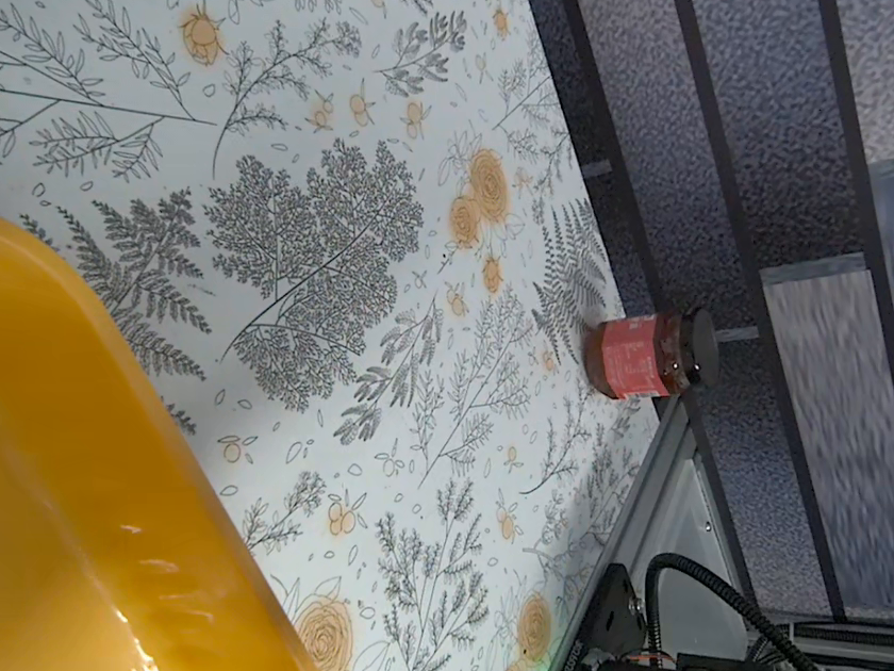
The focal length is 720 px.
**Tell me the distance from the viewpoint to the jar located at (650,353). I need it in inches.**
approximately 19.8 in

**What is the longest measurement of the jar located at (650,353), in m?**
approximately 0.093 m

